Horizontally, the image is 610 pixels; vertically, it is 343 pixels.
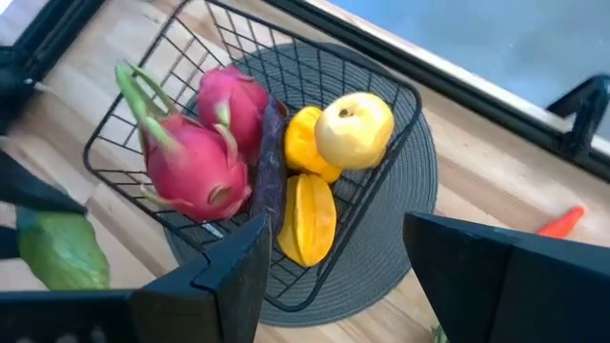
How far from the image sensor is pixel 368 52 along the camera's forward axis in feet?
1.370

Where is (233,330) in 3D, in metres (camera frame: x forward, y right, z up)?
(0.064, -0.016, -0.033)

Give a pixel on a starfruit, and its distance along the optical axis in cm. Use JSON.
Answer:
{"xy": [310, 218], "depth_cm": 33.1}

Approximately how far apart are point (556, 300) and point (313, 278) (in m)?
0.347

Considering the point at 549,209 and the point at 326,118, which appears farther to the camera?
the point at 549,209

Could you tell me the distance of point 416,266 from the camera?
0.095 meters

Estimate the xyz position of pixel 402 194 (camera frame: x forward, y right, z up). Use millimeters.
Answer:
(377, 113, -27)

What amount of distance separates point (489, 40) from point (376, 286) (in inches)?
54.72

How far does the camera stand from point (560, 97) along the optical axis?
375mm

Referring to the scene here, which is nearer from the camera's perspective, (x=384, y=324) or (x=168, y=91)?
(x=384, y=324)

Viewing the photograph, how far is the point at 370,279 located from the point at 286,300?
10.6 cm

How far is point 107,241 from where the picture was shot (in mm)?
439

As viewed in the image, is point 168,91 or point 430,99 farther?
point 168,91

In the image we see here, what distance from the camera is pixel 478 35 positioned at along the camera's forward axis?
1340 mm

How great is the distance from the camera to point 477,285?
68mm

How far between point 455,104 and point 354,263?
23.8 centimetres

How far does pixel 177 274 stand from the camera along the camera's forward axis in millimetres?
62

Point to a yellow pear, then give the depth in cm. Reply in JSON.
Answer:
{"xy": [355, 129], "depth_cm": 27.2}

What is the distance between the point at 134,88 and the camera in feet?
1.010
